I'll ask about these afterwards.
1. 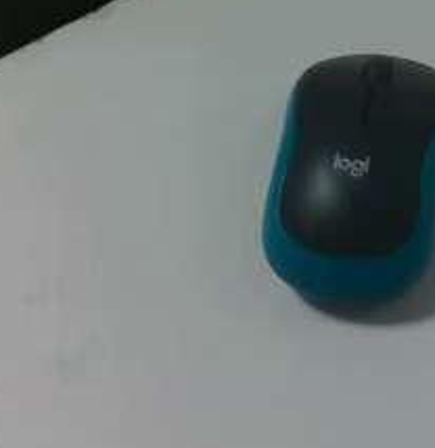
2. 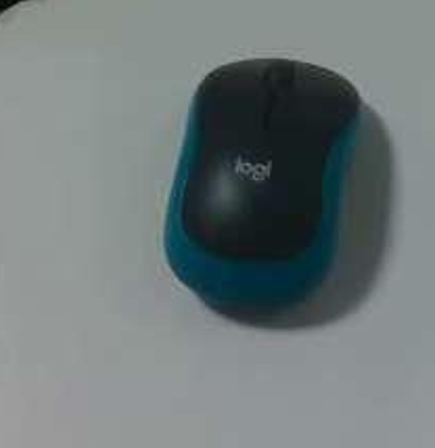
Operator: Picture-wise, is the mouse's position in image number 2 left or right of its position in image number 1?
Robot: left
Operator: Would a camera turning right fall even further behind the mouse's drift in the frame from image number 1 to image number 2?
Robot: yes
